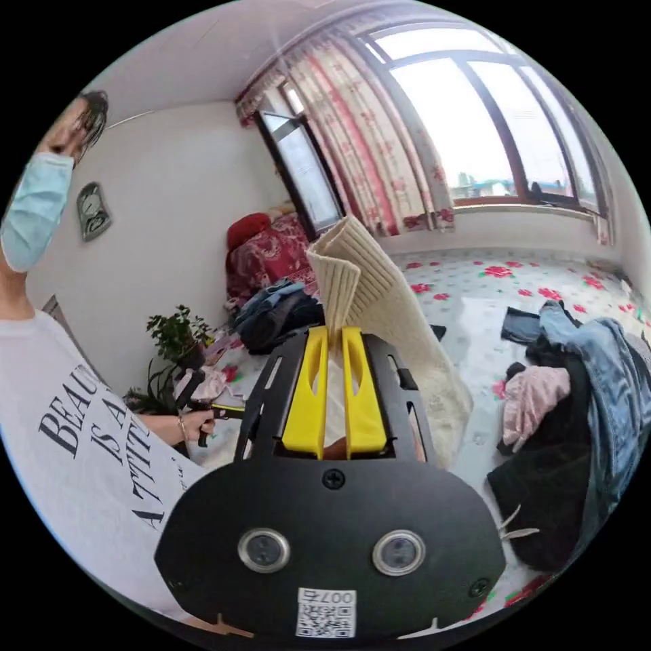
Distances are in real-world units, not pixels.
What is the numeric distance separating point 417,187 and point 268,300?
4.131 feet

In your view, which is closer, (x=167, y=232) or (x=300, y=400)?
(x=300, y=400)

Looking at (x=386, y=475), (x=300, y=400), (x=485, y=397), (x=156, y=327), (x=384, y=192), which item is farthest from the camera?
(x=384, y=192)

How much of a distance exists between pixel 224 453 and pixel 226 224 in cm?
172.6

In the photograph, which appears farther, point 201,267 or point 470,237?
point 201,267

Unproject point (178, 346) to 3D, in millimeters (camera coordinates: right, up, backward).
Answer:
(-846, -85, -900)

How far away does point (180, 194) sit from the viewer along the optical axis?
41.46 inches

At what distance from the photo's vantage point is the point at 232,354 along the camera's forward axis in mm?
1022

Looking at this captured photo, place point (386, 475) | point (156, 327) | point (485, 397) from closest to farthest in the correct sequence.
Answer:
point (386, 475)
point (485, 397)
point (156, 327)

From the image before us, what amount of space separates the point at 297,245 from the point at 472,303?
121.8 cm

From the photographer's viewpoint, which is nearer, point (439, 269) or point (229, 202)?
point (439, 269)

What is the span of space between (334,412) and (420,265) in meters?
1.18

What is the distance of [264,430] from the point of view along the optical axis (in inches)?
2.47

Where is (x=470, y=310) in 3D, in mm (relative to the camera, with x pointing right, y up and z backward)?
(572, 86, -621)

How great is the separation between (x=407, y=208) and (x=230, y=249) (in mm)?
1442

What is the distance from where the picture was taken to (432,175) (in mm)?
884

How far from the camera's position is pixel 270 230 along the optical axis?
1275 mm

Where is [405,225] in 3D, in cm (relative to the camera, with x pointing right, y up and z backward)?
(61.2, 81.1, -125.0)

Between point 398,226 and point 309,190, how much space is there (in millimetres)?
876

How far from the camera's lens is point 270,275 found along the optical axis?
4.023ft

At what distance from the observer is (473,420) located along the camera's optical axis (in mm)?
316

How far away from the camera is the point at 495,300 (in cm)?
60.5

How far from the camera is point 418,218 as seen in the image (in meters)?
1.15
